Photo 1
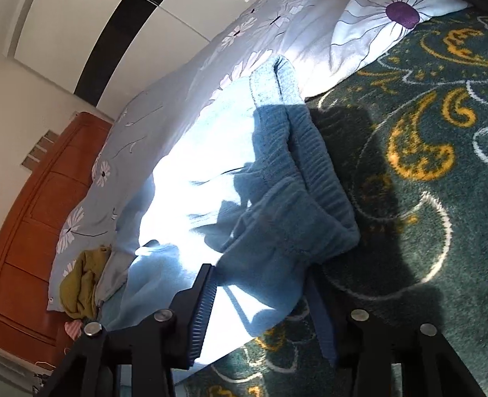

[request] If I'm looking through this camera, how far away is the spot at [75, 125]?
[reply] About 56.5 inches
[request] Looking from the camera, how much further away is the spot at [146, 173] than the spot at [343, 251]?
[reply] About 21.7 inches
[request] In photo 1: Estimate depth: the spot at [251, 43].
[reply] About 17.5 inches
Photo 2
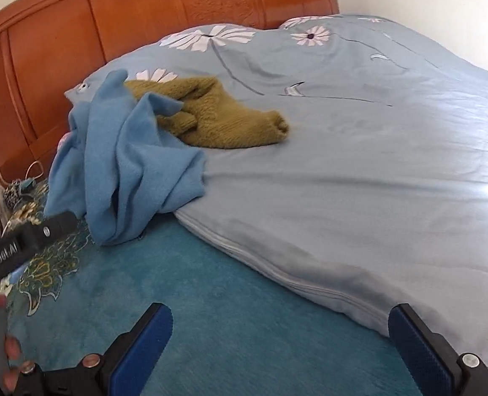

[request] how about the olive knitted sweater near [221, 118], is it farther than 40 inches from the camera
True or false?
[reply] False
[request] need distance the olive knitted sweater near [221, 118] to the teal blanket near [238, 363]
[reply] About 13.3 inches
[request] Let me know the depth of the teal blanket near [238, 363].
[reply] About 5.1 inches
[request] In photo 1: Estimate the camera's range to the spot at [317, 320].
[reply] About 3.3 inches
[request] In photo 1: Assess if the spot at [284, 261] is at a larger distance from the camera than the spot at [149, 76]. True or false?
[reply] False
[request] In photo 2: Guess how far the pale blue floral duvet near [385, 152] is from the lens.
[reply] About 10.3 inches
